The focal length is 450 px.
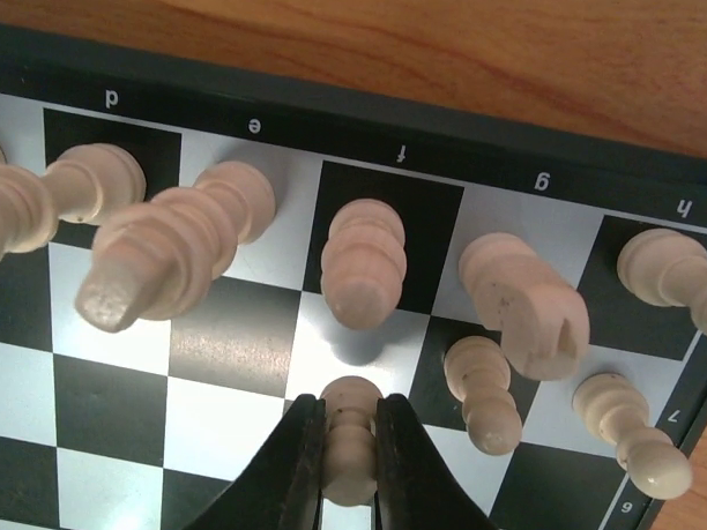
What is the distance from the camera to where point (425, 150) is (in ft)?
0.32

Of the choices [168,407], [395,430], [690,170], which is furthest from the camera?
[168,407]

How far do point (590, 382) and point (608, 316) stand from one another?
0.057 feet

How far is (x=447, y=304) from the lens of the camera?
10.9cm

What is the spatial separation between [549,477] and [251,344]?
89 millimetres

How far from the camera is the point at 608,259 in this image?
0.339 feet

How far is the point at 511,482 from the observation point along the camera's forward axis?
0.413 feet

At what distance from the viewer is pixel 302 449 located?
67mm

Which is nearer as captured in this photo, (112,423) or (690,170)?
(690,170)

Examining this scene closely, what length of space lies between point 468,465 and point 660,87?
0.11m

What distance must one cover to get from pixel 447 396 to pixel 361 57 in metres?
0.09

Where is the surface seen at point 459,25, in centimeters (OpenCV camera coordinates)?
(2.4, -5.5, 10.4)

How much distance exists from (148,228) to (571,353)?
63 mm

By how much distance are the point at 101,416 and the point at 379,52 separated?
12.2 centimetres

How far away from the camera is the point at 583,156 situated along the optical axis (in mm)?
96

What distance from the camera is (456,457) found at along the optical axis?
124 millimetres

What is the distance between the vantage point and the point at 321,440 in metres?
0.08

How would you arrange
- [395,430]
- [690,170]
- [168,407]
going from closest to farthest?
[395,430] < [690,170] < [168,407]

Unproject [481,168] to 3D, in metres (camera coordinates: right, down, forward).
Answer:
(0.028, -0.021, 0.098)

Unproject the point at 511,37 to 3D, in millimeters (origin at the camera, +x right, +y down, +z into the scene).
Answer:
(37, -53, 104)

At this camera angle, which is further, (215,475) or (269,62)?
(215,475)

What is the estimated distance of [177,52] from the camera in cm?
10.9
